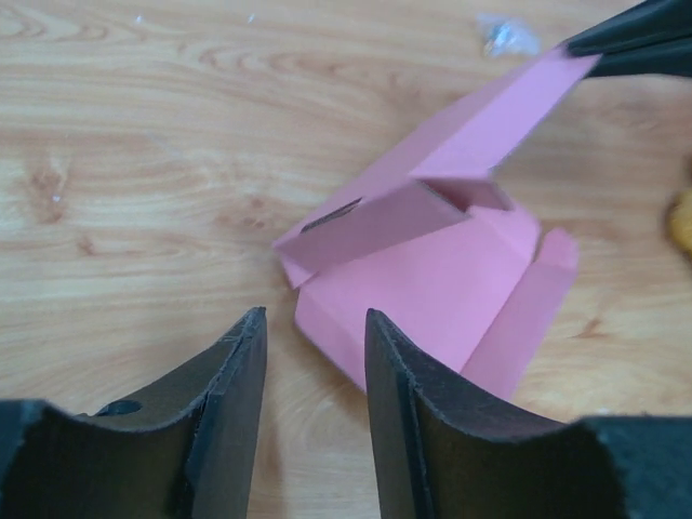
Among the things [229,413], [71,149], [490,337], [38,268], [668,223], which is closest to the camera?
[229,413]

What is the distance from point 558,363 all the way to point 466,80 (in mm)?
192

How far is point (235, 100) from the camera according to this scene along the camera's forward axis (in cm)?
24.7

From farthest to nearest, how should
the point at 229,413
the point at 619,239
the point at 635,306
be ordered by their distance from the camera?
the point at 619,239, the point at 635,306, the point at 229,413

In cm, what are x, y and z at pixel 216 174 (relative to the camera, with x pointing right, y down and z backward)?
(-6.3, -4.1, -22.4)

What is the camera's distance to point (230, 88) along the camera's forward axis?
0.249 metres

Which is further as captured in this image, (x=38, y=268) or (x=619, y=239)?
(x=619, y=239)

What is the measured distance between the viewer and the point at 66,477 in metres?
0.036

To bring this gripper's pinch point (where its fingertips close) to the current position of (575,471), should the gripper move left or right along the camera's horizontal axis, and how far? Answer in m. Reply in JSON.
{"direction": "right", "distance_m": 0.028}

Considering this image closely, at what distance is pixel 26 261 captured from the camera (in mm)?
178

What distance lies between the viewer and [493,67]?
33.8 cm

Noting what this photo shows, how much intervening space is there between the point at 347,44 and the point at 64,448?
11.88 inches

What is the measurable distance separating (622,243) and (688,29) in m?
0.166

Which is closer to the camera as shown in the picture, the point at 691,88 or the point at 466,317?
the point at 466,317

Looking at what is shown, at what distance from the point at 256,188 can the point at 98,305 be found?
0.090m

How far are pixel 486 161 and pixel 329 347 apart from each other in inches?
4.14

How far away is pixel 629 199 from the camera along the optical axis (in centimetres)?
32.6

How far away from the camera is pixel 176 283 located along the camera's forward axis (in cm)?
19.5

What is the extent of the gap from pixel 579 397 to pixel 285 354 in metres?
0.153

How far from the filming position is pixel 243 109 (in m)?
0.246

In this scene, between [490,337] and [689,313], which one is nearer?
[490,337]

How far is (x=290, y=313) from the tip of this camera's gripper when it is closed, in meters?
0.061

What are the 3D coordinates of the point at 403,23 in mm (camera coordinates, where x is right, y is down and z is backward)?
(39, -163, -324)

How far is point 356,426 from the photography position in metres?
0.196

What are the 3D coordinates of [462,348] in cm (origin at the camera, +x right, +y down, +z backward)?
(5.5, 4.2, -22.5)

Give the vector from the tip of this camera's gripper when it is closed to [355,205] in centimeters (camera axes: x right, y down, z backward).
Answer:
(1.3, -3.7, -0.9)

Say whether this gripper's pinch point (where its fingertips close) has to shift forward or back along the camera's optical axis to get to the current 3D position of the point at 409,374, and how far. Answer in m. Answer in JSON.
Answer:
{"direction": "back", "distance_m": 0.055}
